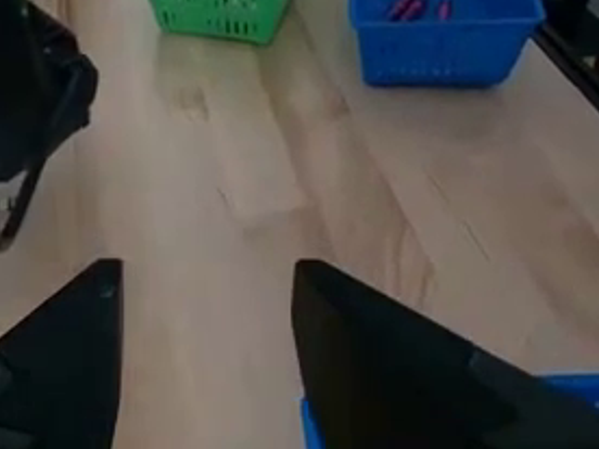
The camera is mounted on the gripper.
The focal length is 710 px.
distance camera the point at [233, 137]
Round it. Say it as you would aloud.
Forty-six centimetres
What's farther from the viewpoint: the point at [552, 20] or the point at [250, 313]?
The point at [552, 20]
depth from camera for the point at [198, 363]
Round it. Say it as you would aloud.
Thirty-four centimetres
what depth is the point at [411, 241] at
Round it. Say it as you would aloud.
Forty centimetres
Who is nearer to the camera, the point at [378, 254] or the point at [174, 92]?
The point at [378, 254]
